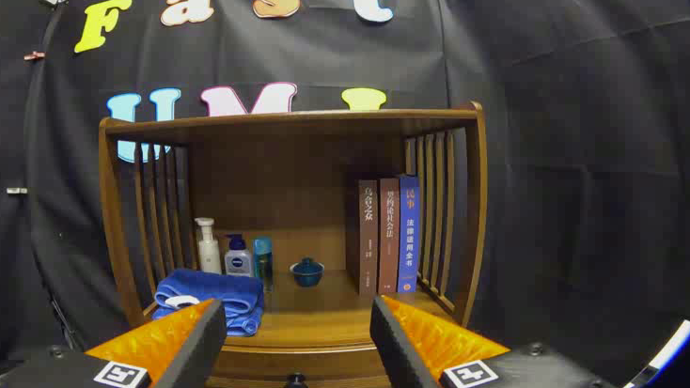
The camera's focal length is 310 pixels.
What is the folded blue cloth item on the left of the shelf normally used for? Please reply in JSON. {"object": "blue towel", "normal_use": "drying or wiping things"}
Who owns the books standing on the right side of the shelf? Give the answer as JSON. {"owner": null, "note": "The photo doesn't show who owns the books, so I can't tell."}
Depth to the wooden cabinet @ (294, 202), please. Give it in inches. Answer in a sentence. The wooden cabinet @ (294, 202) lies at roughly 33.2 inches from the camera.
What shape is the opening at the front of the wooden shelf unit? The opening is roughly rectangular.
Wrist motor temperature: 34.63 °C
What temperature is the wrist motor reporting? The wrist motor is reporting 34.63 °C.
